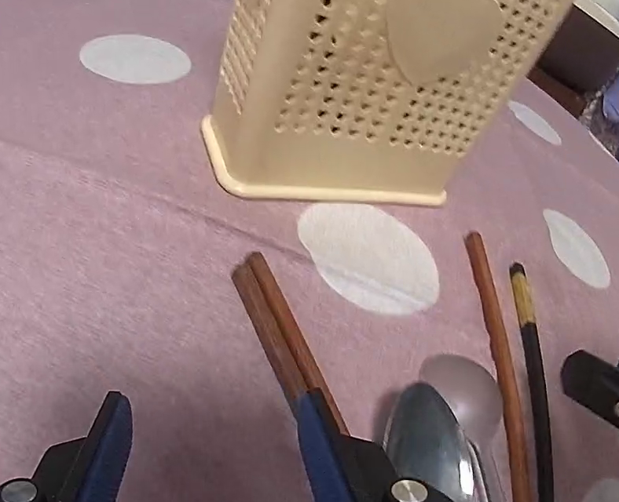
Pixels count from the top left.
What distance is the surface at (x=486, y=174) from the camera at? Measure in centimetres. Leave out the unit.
31.7
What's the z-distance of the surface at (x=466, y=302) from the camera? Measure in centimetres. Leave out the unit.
22.0
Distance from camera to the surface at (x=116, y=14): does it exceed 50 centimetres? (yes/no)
no
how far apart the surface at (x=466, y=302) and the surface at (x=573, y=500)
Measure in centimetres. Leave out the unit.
10.7
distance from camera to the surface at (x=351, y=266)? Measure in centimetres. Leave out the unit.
20.7
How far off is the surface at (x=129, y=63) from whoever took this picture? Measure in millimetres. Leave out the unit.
261
